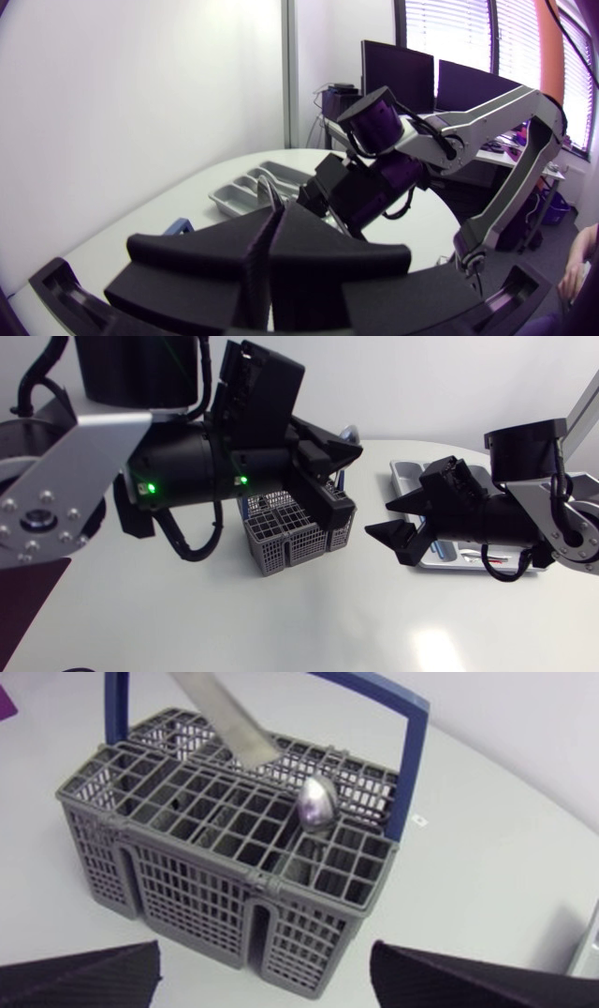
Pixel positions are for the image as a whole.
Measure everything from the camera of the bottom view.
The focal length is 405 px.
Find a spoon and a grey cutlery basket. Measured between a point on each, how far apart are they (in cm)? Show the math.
Spoon: at (319, 802), depth ≈ 23.3 cm
Grey cutlery basket: at (198, 852), depth ≈ 21.8 cm
Offset in the image plane ≈ 7.3 cm
Depth offset = 23.3 − 21.8 = 1.5 cm
Straight-line distance = √(offset in the image plane² + depth offset²) = √(7.3² + 1.5²) = 7.5 cm
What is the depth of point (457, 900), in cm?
37.2
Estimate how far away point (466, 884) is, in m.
0.389
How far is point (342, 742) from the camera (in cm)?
56.7
